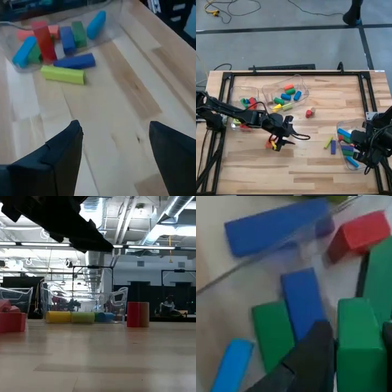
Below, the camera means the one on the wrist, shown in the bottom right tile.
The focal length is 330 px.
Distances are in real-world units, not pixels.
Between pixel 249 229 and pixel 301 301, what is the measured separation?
6.3cm

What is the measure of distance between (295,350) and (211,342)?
181 millimetres

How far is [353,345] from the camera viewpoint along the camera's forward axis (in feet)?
0.31

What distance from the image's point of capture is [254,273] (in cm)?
25.2

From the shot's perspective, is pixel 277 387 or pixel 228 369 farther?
pixel 228 369

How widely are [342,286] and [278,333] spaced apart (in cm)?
6.0

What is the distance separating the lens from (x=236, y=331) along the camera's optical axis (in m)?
0.25

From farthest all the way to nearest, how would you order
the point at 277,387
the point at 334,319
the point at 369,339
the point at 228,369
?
1. the point at 334,319
2. the point at 228,369
3. the point at 369,339
4. the point at 277,387

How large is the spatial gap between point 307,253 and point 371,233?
0.08 meters

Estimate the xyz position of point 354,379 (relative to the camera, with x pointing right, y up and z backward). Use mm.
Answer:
(17, -24, -95)

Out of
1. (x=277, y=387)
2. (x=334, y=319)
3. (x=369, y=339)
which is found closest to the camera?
(x=277, y=387)

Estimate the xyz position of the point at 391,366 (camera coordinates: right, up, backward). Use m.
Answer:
(0.027, -0.020, -0.091)

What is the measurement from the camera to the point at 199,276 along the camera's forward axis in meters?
0.25

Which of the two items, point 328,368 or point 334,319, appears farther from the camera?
point 334,319

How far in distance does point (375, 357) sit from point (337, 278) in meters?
0.16

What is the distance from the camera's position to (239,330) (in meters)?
0.25

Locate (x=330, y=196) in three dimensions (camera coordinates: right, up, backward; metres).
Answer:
(0.027, 0.071, -0.238)

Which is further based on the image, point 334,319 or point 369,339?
point 334,319

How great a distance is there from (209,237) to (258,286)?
0.169ft

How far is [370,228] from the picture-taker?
175mm

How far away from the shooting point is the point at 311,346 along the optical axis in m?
0.09

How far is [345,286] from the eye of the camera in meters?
0.25

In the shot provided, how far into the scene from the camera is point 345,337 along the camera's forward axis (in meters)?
0.10
